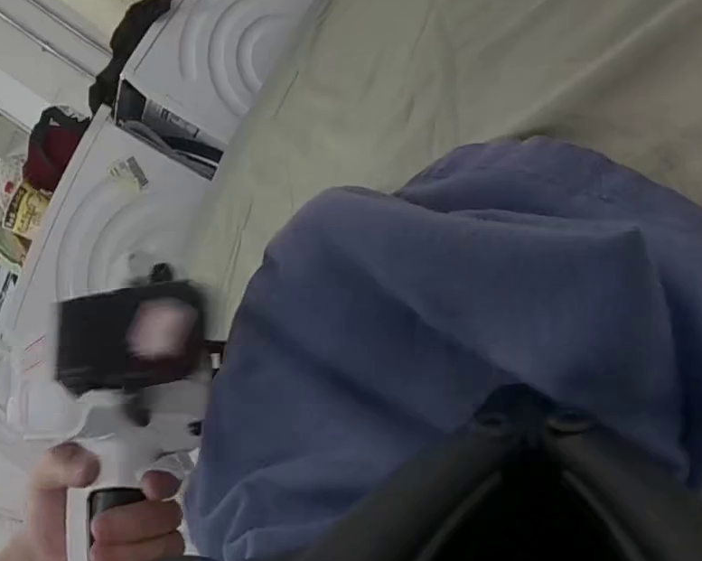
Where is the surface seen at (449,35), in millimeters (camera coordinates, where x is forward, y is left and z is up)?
(307, -59, 160)

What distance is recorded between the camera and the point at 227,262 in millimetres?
634

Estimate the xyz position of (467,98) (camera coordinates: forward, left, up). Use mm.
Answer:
(246, -57, 93)

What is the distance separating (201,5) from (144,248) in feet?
2.135

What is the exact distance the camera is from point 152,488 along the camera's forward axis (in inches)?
10.27

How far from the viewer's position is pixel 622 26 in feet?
0.512

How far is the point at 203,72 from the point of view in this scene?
1.274 meters

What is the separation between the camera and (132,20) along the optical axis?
1248mm

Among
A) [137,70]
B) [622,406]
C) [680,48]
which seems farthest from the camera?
[137,70]

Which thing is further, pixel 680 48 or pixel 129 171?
pixel 129 171

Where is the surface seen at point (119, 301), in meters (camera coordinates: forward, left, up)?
(0.217, 0.102, -0.013)

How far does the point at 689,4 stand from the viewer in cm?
12.7

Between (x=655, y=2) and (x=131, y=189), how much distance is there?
4.088 ft

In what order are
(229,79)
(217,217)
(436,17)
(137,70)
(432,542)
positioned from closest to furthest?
(432,542)
(436,17)
(217,217)
(137,70)
(229,79)

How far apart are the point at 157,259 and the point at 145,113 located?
1.229 ft

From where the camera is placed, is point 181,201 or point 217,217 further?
point 181,201

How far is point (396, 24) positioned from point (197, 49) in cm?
101.7

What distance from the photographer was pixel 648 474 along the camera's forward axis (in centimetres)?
7.0

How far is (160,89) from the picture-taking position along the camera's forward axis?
1227mm

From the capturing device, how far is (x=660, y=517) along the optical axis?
0.060m

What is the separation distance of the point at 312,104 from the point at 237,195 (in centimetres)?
23.7

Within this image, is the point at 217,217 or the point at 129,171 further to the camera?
the point at 129,171

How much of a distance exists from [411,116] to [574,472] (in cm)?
26.1
